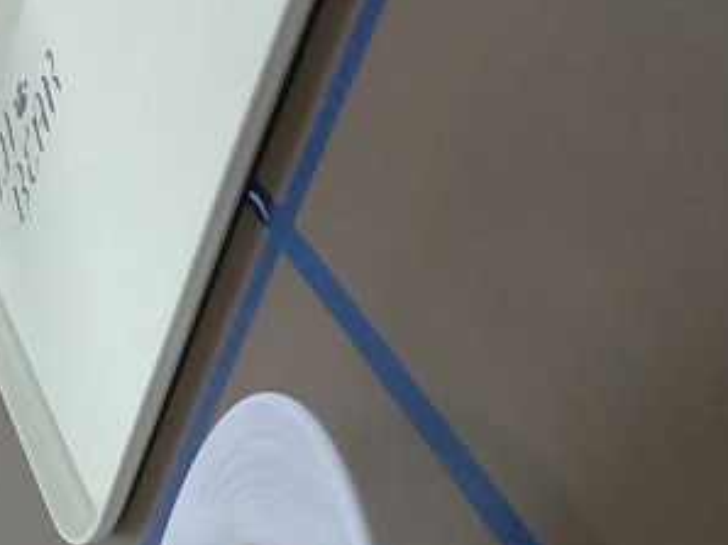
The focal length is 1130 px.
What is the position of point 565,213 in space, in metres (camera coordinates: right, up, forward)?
(0.048, 0.014, 0.277)

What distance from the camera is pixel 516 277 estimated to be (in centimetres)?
28.8

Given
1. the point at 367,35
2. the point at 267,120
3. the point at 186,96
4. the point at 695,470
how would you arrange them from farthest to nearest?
the point at 186,96, the point at 267,120, the point at 367,35, the point at 695,470

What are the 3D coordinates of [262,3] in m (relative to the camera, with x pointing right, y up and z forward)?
(-0.035, 0.091, 0.387)

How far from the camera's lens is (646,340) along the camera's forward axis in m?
0.255

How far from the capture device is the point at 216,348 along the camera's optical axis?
15.93 inches

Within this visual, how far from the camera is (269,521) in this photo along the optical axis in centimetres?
23.9

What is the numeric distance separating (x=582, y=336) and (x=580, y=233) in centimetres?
2.4

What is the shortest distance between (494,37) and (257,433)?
121mm

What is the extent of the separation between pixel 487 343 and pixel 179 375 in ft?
0.549

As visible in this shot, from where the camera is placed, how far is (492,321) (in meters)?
0.294

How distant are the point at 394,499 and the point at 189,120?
17.8 centimetres

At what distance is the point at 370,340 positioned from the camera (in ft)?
1.093

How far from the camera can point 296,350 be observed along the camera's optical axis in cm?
36.3

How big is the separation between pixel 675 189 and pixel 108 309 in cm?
28.5

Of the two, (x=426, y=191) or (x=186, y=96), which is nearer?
(x=426, y=191)

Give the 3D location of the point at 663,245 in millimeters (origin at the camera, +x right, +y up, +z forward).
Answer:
(65, 6, 253)

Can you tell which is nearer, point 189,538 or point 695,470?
point 695,470

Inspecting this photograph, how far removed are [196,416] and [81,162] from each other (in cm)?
15.4

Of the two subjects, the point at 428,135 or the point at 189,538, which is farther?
the point at 428,135

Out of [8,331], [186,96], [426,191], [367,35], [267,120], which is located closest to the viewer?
[426,191]

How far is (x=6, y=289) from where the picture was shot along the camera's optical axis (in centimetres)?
58.0

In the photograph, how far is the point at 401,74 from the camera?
1.081ft
